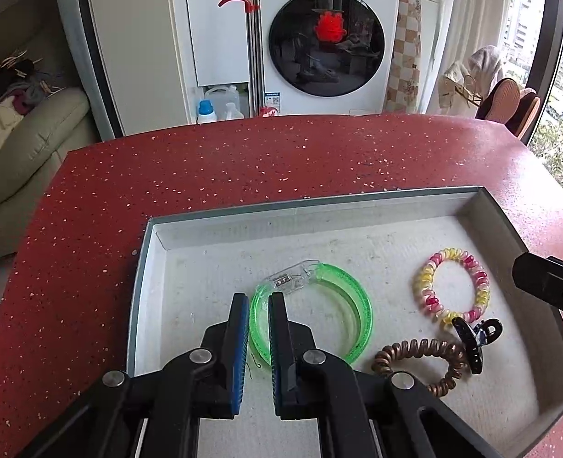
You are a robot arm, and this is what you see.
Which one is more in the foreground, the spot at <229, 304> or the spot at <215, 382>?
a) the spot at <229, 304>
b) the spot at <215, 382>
b)

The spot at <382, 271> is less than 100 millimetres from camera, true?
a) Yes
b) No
b)

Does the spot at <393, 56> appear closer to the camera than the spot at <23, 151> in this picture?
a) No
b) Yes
a)

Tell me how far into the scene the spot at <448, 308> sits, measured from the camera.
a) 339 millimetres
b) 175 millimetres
b)

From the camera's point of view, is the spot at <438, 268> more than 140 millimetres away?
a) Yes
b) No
a)

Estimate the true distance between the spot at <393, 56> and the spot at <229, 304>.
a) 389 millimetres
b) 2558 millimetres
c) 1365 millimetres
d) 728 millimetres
c)

